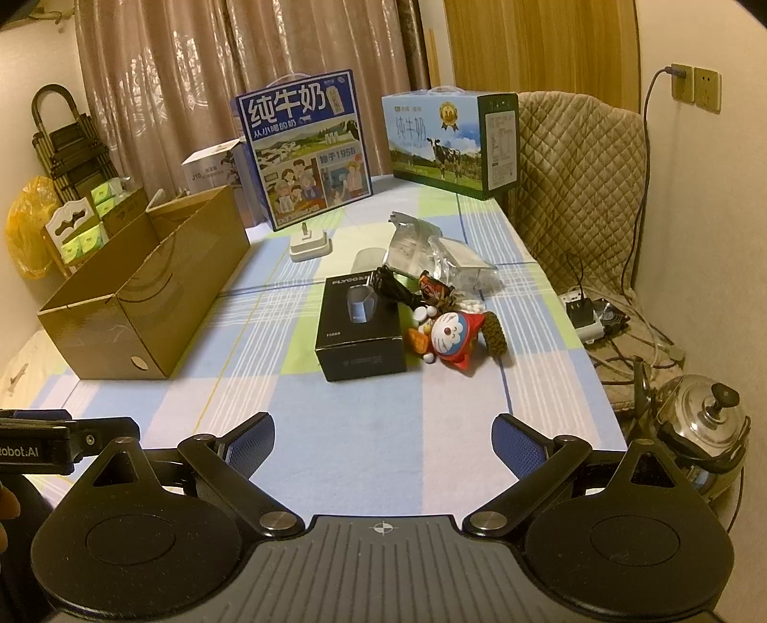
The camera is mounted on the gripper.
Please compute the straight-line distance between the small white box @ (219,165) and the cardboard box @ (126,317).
Approximately 435 millimetres.
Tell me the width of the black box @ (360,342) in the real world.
Approximately 77 millimetres.
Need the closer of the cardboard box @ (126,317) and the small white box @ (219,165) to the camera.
The cardboard box.
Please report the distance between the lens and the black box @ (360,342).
Approximately 317 millimetres.
